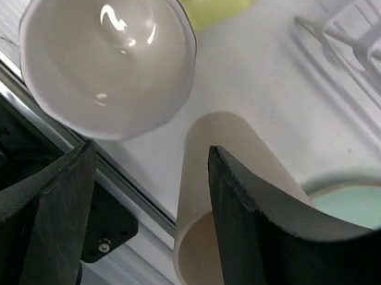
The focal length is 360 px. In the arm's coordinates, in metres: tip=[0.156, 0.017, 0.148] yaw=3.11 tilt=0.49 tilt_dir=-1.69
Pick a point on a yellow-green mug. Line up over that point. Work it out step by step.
Yellow-green mug: at (106, 60)
Where the gripper would land: (151, 112)
Gap right in the image ≈ -0.034 m
Gap up in the image ≈ 0.001 m
Image right, in the arm's axes = (cos(yaw), sin(yaw)) = (cos(3.11), sin(3.11)) = (-1.000, 0.032)
Image up, in the arm's axes = (-sin(yaw), cos(yaw)) = (-0.032, -1.000)
Move = gap right × image right + gap up × image up = -0.034 × (-1.000, 0.032) + 0.001 × (-0.032, -1.000) = (0.034, -0.002) m
Goal = tip + move = (0.156, 0.017) + (0.034, -0.002) = (0.190, 0.015) m
Length of the move = √(0.034² + (-0.002)²) = 0.034 m
Lined up before moving (within 0.02 m)? 0.034 ≥ 0.02, so no
